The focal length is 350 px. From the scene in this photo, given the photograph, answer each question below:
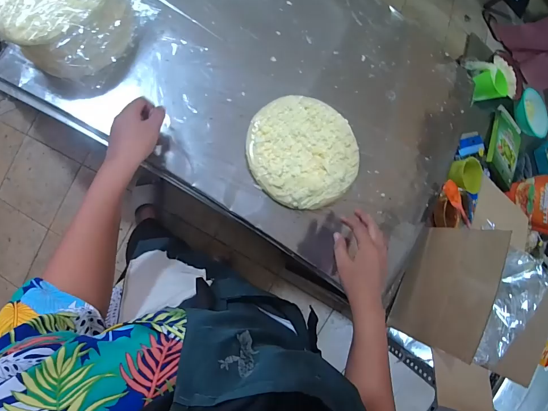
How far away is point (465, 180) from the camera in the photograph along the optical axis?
681 mm

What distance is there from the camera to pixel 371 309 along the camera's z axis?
467mm

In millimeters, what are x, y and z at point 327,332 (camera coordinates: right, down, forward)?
(250, 527, 1417)

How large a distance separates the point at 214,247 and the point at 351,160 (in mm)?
811

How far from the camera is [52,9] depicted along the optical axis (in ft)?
1.219

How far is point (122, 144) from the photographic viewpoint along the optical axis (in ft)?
1.350

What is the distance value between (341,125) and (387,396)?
43.9 cm

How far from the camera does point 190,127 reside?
1.855 feet

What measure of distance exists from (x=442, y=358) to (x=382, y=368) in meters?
0.201

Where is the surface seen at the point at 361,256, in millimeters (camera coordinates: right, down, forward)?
(128, 69, 488)

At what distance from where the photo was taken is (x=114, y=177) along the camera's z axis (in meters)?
0.393

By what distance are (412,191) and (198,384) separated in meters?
0.581

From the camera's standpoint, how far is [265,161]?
0.574 metres

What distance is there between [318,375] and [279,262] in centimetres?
111.7

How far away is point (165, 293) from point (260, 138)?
11.63 inches

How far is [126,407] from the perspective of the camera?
163 millimetres

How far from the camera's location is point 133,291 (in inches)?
20.12

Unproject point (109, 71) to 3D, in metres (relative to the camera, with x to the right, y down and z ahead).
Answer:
(-0.262, -0.237, 0.516)
